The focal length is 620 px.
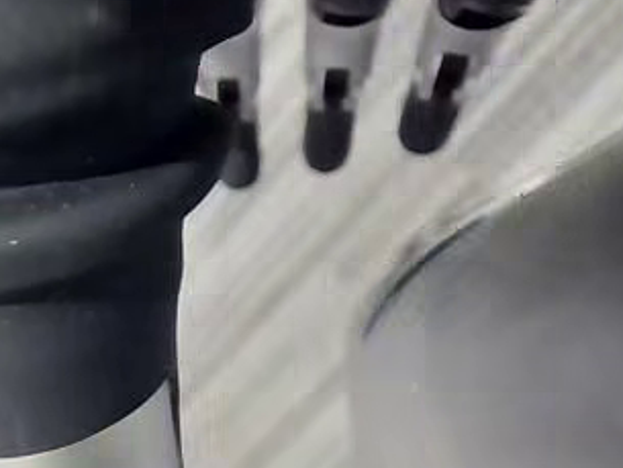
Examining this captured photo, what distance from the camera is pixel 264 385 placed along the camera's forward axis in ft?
1.988

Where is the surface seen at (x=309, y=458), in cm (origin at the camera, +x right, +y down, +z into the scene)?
(-0.2, 21.7, 58.7)

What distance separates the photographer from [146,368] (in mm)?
60

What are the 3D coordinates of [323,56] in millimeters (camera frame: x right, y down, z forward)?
(3, -39, 139)

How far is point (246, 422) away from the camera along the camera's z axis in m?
0.612

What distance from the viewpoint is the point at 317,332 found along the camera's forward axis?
0.588 metres

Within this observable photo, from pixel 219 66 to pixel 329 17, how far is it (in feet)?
0.199

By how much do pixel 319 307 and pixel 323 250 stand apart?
0.180 ft

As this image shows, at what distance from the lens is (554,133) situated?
527 millimetres

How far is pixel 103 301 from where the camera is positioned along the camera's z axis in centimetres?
5.3

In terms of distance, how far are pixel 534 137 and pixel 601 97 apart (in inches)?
2.29

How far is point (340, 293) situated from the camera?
58.2cm

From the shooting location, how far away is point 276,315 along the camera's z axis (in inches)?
23.78

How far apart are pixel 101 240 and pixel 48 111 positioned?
0.44 inches

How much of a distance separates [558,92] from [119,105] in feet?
1.770

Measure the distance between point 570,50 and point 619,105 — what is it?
0.060 metres

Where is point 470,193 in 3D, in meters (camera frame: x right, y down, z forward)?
(0.138, -0.034, 0.548)

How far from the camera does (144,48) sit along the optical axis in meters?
0.046
